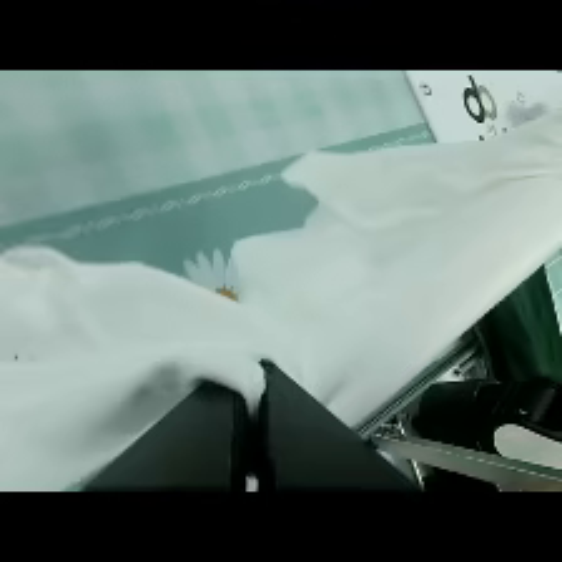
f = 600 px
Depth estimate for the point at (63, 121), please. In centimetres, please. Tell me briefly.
Roughly 51.1 cm from the viewpoint.
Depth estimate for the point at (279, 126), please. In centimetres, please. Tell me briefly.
Looks like 66.0 cm.
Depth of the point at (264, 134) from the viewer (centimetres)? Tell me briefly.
Around 64.4 cm.
